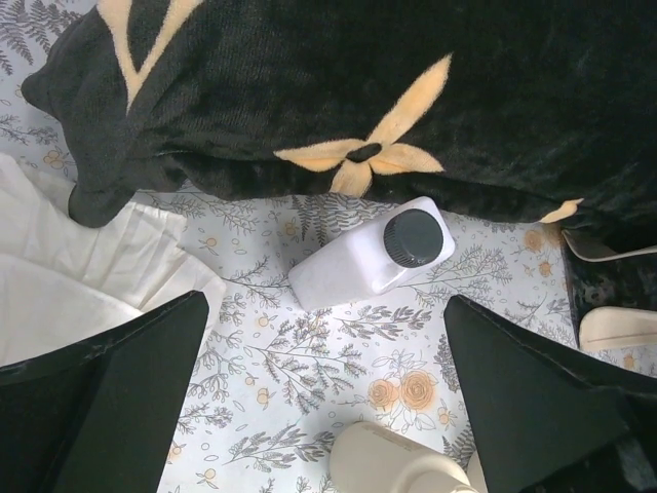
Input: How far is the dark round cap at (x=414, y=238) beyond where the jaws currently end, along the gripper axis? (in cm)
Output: 7.8 cm
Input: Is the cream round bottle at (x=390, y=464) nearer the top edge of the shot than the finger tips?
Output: No
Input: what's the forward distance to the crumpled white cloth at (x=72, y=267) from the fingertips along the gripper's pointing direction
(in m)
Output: 0.096 m
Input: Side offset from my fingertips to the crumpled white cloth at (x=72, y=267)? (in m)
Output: Left 0.187 m
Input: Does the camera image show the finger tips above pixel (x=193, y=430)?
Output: Yes
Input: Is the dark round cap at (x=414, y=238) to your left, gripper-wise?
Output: No
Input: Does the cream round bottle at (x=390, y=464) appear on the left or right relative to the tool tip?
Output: Right
